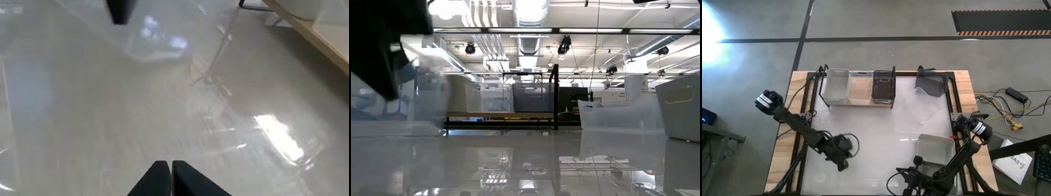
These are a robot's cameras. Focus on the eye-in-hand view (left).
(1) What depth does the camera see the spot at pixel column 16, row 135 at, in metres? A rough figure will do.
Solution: About 0.25 m
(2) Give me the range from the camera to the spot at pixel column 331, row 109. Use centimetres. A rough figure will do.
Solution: About 43 cm
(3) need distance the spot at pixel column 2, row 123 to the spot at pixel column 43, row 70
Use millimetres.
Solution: About 84 mm
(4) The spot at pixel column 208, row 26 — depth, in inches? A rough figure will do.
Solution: About 21 in
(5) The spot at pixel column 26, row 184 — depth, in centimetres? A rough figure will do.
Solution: About 22 cm
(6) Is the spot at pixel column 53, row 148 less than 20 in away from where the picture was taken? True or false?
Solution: True
